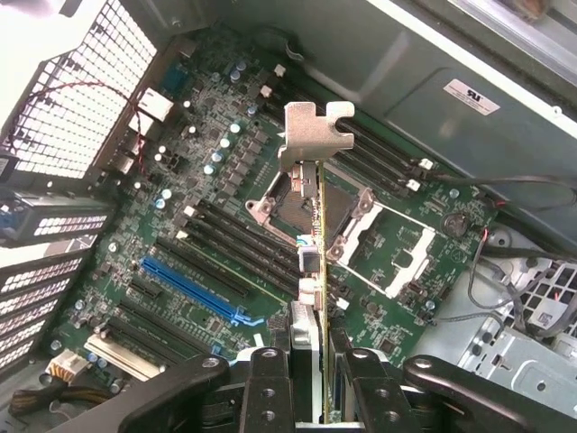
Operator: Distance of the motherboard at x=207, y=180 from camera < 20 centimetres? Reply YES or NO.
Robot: NO.
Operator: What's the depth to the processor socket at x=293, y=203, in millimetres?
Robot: Around 305 millimetres.
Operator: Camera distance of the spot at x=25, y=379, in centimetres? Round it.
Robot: Around 28 centimetres.
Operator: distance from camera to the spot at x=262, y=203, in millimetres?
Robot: Around 298 millimetres.
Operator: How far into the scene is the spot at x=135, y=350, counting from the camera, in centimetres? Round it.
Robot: Around 31 centimetres.
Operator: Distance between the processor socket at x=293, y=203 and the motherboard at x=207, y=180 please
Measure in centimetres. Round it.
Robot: Around 8 centimetres.
